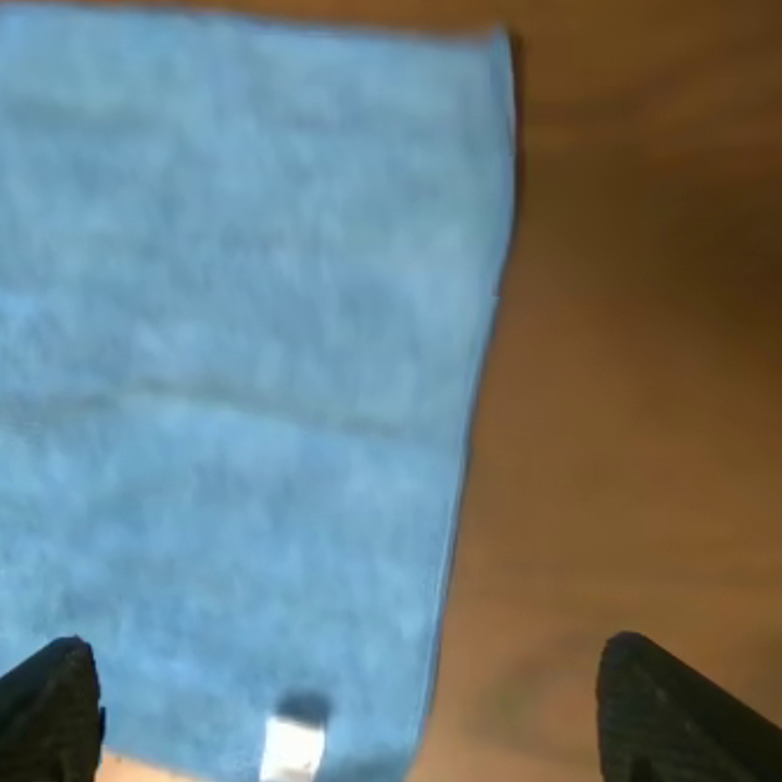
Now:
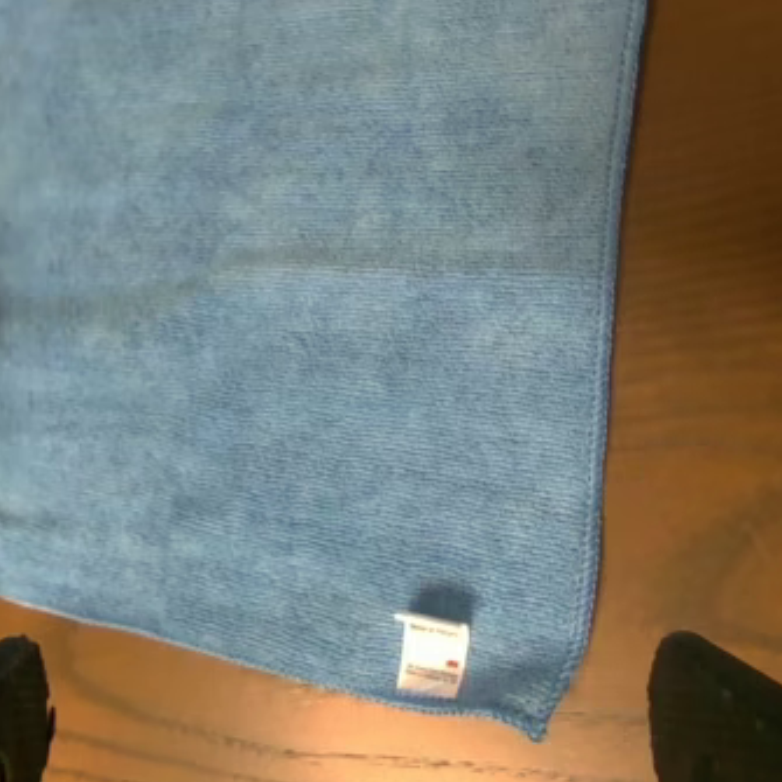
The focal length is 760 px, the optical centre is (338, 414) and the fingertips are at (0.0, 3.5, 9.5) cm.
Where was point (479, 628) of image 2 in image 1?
[333, 734]
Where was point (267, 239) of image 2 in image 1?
[176, 372]
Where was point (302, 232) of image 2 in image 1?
[209, 372]
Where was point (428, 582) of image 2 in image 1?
[293, 692]
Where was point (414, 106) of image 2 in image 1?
[317, 282]
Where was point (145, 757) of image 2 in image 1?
out of view
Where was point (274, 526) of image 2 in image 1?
[160, 632]
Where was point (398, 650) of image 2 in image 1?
[261, 750]
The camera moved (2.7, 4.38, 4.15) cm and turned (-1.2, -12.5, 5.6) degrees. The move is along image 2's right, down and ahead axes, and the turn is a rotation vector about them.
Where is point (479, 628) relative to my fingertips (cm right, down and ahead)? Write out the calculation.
Same point in image 1: (333, 734)
Lens distortion: small
Without the rotation = (333, 734) rotated by (1.2, 12.5, -5.6) degrees = (532, 715)
Shift in y = 715 - 628 = 87 px
Pixels from centre = 715 - 414 = 301 px
Depth = (focal length * move down - pixels from centre * move ahead) / shift = (760 * 4.38 - 301 * 4.15) / 87 = (3328.8 - 1249.15) / 87 = 2079.65 / 87 = 23.9 cm
Right of the camera = (x - centre x) * depth / focal length = (479 - 338) * 23.9 / 760 = 4.4 cm
Down from the camera = (y - centre y) * depth / focal length = (628 - 414) * 23.9 / 760 = 6.7 cm
From the fingertips = (right, down, depth) - fingertips = (4.4, 6.7, 23.9) - (0.0, 3.5, 9.5) = (4.4, 3.2, 14.4) cm
If I closed now, would that point be between the fingertips? no
